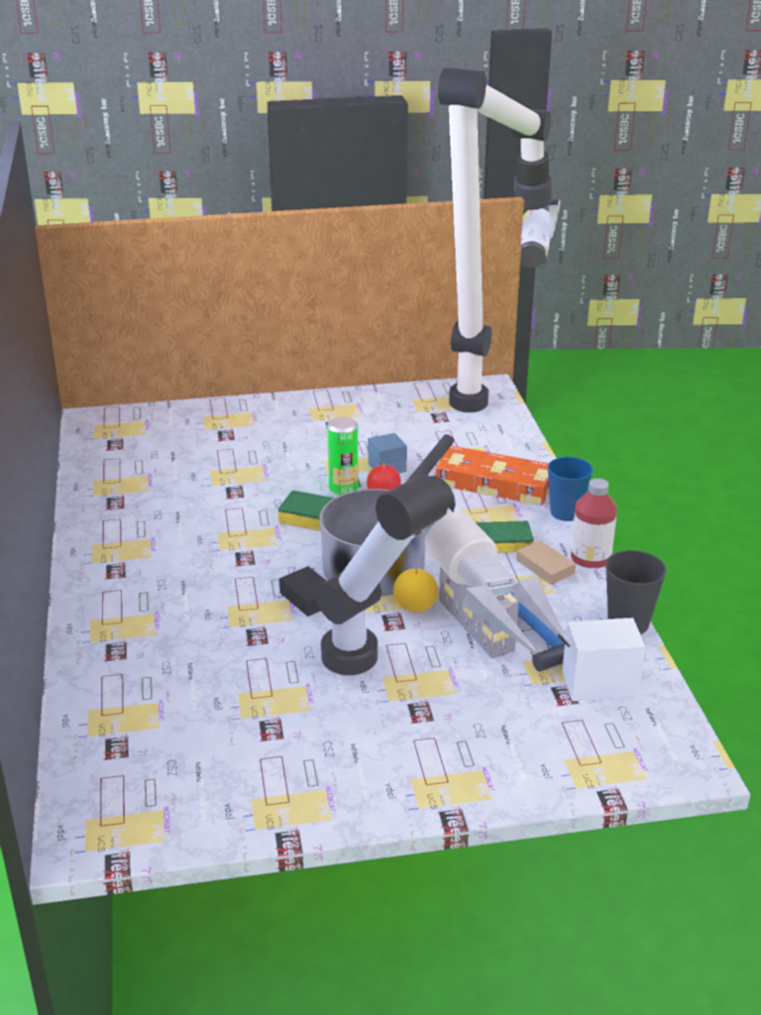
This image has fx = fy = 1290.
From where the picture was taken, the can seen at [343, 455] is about 7 feet away.
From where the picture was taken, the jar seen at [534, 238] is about 9 feet away.
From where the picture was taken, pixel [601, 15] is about 14 feet away.
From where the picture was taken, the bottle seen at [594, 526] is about 7 feet away.
